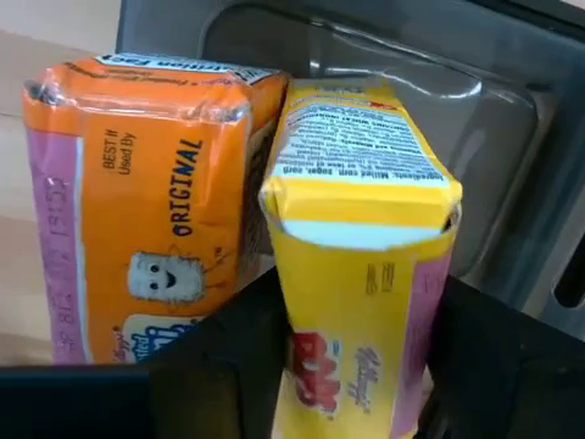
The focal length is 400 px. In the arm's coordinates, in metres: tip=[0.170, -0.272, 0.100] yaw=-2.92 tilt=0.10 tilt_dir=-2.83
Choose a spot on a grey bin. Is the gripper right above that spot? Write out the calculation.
Grey bin: pixel (569, 132)
Spot straight below the gripper: (361, 284)
Gap right in the image ≈ 0.125 m
Gap up in the image ≈ 0.027 m
Image right, in the arm's axes = (cos(yaw), sin(yaw)) = (cos(-2.92), sin(-2.92)) = (-0.976, -0.220)
Image up, in the arm's axes = (-sin(yaw), cos(yaw)) = (0.220, -0.976)
Move = gap right × image right + gap up × image up = 0.125 × (-0.976, -0.220) + 0.027 × (0.220, -0.976) = (-0.116, -0.054) m
New position = tip + move = (0.170, -0.272) + (-0.116, -0.054) = (0.054, -0.326) m
Length of the move = √((-0.116)² + (-0.054)²) = 0.128 m
Lined up (within 0.02 m)? 0.128 ≥ 0.02, so no
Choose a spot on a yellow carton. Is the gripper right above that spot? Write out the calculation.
Yellow carton: pixel (361, 196)
Spot straight below the gripper: (361, 284)
Gap right in the image ≈ -0.007 m
Gap up in the image ≈ 0.035 m
Image right, in the arm's axes = (cos(yaw), sin(yaw)) = (cos(-2.92), sin(-2.92)) = (-0.976, -0.220)
Image up, in the arm's axes = (-sin(yaw), cos(yaw)) = (0.220, -0.976)
Move = gap right × image right + gap up × image up = -0.007 × (-0.976, -0.220) + 0.035 × (0.220, -0.976) = (0.015, -0.033) m
New position = tip + move = (0.170, -0.272) + (0.015, -0.033) = (0.185, -0.305) m
Length of the move = √(0.015² + (-0.033)²) = 0.036 m
Lined up (within 0.02 m)? 0.036 ≥ 0.02, so no
